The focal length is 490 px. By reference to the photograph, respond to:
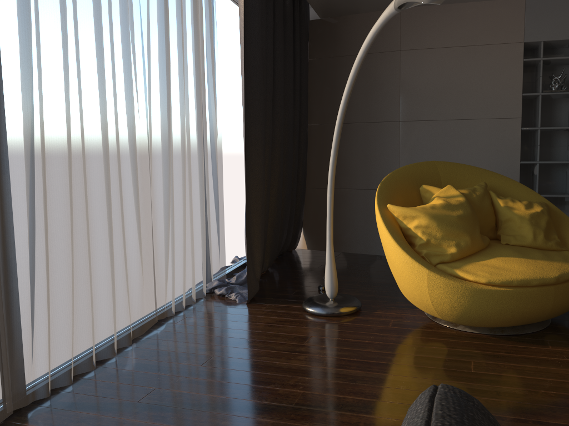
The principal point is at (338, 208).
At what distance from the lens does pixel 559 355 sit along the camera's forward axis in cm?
254

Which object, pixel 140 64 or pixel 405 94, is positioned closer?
pixel 140 64

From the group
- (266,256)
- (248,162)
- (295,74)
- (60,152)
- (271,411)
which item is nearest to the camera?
(271,411)

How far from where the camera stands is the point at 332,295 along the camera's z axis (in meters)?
3.33

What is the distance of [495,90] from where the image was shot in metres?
4.67

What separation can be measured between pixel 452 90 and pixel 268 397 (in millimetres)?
3601

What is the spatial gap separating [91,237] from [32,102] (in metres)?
0.75

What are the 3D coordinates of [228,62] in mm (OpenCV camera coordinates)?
(-958, -1271, 4255)

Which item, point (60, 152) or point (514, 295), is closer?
point (60, 152)

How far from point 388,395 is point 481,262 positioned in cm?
108

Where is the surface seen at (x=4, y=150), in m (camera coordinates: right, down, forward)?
(-1.30, -0.23, 1.91)

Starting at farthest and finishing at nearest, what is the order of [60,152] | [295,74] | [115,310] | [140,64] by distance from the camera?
[295,74] > [140,64] > [115,310] > [60,152]

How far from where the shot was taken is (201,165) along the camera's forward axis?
11.5ft

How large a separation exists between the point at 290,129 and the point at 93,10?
7.71ft

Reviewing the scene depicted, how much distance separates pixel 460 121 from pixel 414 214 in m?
2.20

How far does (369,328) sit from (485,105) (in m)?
2.74

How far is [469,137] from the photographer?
4.78 meters

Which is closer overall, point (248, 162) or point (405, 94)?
point (248, 162)

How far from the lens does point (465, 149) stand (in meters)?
4.80

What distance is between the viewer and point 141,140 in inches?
111

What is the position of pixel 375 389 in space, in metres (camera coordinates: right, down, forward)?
(0.17, 0.81, 2.18)

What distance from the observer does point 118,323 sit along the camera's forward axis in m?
2.63

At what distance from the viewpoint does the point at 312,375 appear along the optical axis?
7.63 ft
